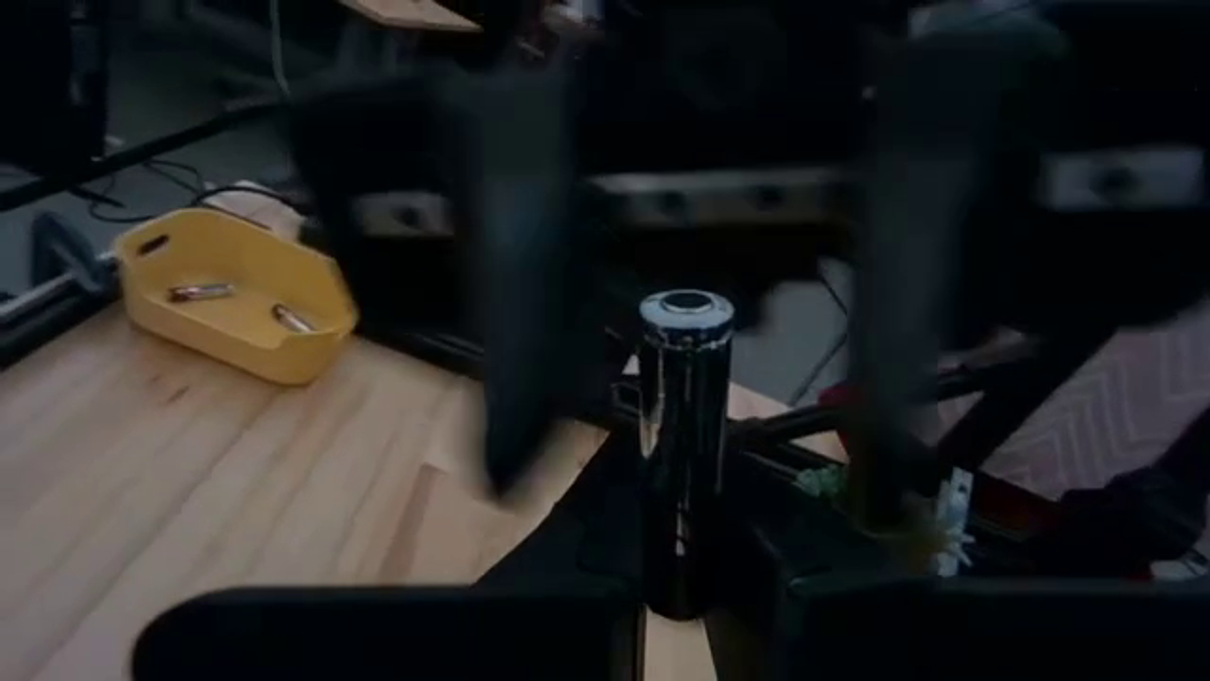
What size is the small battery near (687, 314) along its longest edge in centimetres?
roughly 4.4cm
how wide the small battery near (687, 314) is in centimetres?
roughly 1.0cm
